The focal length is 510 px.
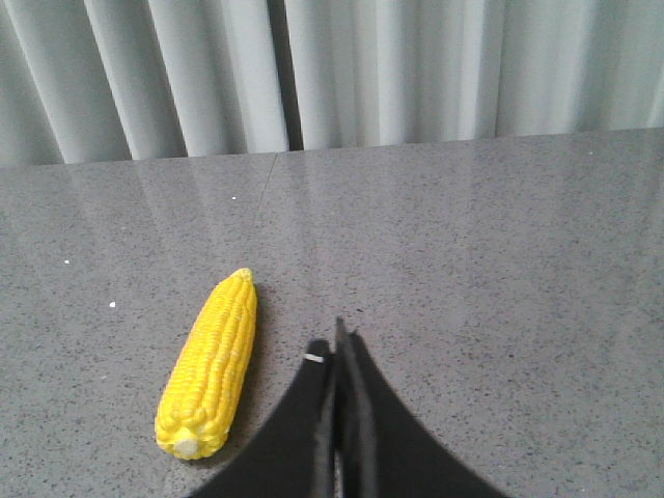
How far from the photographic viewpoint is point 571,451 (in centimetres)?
31.6

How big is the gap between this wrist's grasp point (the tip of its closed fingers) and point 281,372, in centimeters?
28.6

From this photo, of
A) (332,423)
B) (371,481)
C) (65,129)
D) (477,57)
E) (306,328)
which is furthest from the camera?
(65,129)

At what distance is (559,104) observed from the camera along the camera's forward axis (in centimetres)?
70.4

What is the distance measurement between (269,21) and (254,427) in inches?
20.66

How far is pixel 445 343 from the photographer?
40.1 centimetres

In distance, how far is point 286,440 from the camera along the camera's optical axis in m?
0.074

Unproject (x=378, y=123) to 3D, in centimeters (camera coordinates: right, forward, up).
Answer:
(7.2, 73.8, 16.3)

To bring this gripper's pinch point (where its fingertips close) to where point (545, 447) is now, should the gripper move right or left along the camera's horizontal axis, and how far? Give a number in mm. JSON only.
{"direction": "right", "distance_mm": 131}

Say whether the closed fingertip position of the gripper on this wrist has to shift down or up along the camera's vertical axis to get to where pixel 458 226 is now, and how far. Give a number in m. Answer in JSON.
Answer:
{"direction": "up", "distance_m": 0.043}

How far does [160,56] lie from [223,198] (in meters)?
0.242

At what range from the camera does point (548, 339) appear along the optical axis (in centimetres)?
39.5

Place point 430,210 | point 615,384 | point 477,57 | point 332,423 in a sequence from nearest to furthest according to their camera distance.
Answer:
point 332,423 < point 615,384 < point 430,210 < point 477,57

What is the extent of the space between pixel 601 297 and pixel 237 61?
20.91 inches

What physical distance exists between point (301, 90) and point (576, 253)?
0.421 m

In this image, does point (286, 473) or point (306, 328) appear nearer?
point (286, 473)

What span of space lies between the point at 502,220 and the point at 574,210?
7.8cm

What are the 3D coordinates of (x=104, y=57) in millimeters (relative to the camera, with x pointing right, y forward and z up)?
(-302, 693, 241)

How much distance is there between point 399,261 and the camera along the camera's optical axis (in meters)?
0.496

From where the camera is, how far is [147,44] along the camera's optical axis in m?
0.707

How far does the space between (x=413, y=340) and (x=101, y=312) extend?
282 millimetres

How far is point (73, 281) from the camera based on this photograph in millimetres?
515

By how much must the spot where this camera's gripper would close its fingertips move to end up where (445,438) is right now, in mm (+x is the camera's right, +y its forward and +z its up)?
(72, 215, -98)

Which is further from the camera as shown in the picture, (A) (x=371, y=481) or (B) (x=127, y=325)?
(B) (x=127, y=325)

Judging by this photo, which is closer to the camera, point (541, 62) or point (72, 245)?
point (72, 245)

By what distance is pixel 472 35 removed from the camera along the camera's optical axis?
655 mm

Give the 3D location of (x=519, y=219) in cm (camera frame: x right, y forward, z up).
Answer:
(20.1, 54.1, 1.9)
